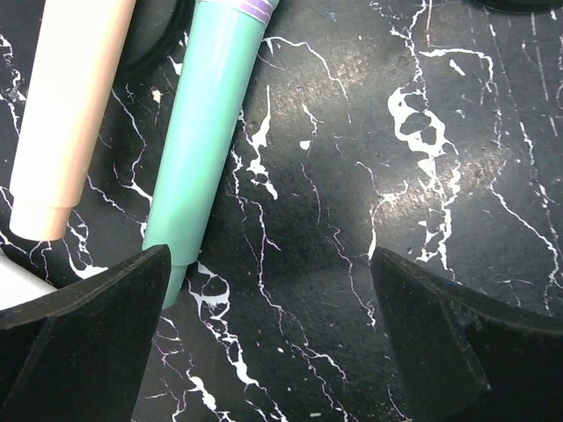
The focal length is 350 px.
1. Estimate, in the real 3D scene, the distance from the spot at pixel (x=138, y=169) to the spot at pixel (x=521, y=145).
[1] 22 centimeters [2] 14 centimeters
[1] 22 centimeters
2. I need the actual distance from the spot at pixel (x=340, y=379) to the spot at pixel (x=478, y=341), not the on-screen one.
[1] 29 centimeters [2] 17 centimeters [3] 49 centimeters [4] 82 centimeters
[2] 17 centimeters
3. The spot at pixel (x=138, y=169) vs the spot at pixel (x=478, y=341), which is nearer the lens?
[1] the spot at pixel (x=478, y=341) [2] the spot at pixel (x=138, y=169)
[1] the spot at pixel (x=478, y=341)
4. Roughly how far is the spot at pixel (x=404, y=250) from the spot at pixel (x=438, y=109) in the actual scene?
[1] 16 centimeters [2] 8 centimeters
[2] 8 centimeters
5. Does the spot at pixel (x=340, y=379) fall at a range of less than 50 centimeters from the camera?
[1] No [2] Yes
[2] Yes
